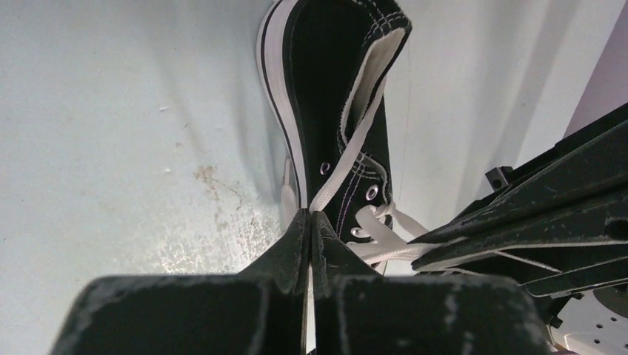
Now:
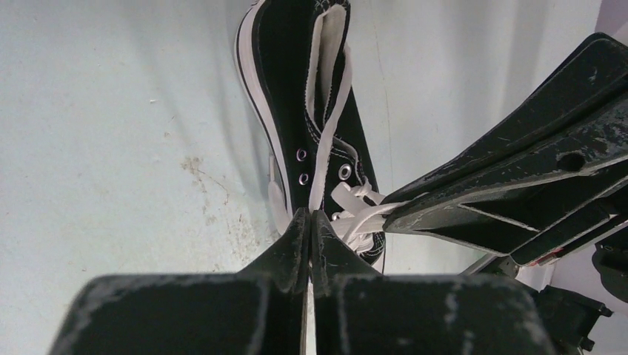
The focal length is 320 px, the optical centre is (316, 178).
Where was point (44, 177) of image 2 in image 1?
[44, 199]
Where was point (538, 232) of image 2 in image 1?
[559, 273]
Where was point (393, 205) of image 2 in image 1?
[425, 245]
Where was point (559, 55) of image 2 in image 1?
[583, 37]
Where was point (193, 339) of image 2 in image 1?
on the gripper
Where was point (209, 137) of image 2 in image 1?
[224, 144]
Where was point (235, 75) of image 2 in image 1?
[255, 74]
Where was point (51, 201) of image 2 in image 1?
[53, 223]
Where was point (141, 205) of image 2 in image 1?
[150, 218]
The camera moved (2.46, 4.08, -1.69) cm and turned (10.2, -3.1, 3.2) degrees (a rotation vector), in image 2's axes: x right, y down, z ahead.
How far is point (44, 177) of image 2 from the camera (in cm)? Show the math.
Match in image 1: (44, 199)
Lens distortion: small
With the camera's turn undone = (44, 199) rotated by (-10.2, 3.1, -3.2) degrees = (68, 270)
Disparity in y = 270 - 177 = 93 px
Pixels from centre = 270 - 178 = 92 px
Depth = (focal length × move down - pixels from centre × move ahead) / disparity = (320 × 4.08 - 92 × (-1.69)) / 93 = (1305.6 - (-155.48)) / 93 = 1461.08 / 93 = 15.7 cm
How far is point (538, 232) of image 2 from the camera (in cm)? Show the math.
Match in image 1: (559, 273)
Lens distortion: small
With the camera's turn undone = (559, 273) rotated by (-10.2, 3.1, -3.2) degrees = (614, 329)
Disparity in y = 329 - 232 = 97 px
Pixels from centre = 329 - 178 = 151 px
Depth = (focal length × move down - pixels from centre × move ahead) / disparity = (320 × 4.08 - 151 × (-1.69)) / 97 = (1305.6 - (-255.19)) / 97 = 1560.79 / 97 = 16.1 cm
